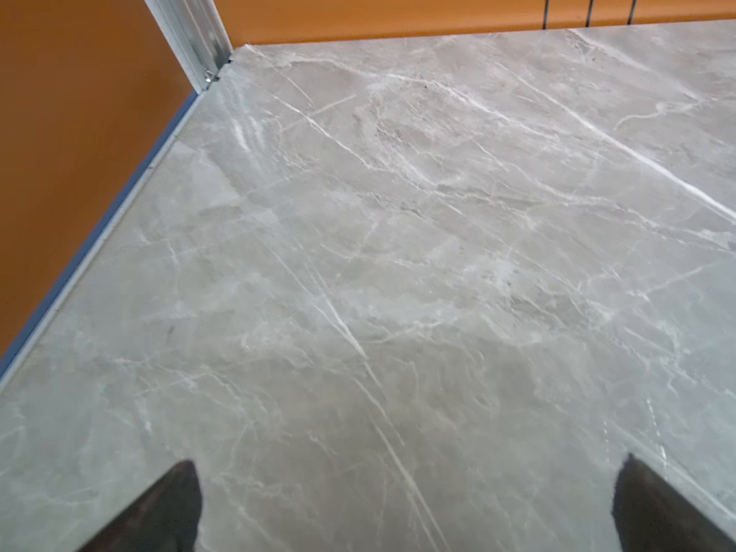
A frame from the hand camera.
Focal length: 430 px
i need the depth for the point at <606, 133>
(Unit: centimeters)
Roughly 25.6 centimetres
The point at <401, 411> is how far from the point at <60, 415>? (Unit: centimeters)
Roughly 16.9 centimetres
60 centimetres — is the point at <143, 202> closer than that to the camera? Yes or no?
Yes
If I drew a straight line from the point at <606, 133> to the point at <143, 202>, how long would it be? (Unit: centimeters)
Roughly 31.4 centimetres
